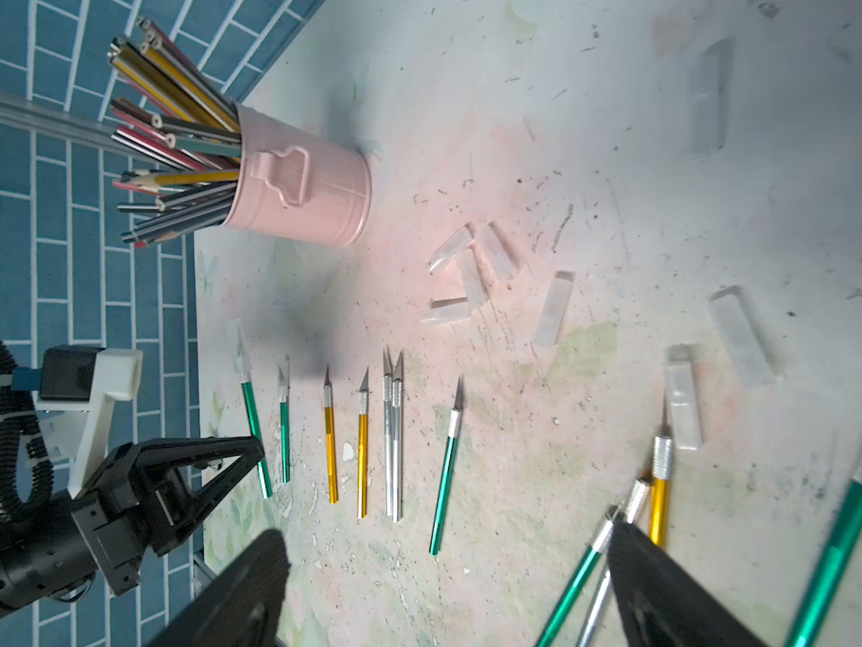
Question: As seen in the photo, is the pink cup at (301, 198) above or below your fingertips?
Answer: The pink cup at (301, 198) appears above the fingertips in the photo.

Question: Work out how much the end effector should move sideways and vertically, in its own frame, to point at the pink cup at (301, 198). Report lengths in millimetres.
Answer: Shift 115 mm to the left and 39 mm up.

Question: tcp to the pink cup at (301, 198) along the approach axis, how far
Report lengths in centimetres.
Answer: Approximately 25.7 cm.

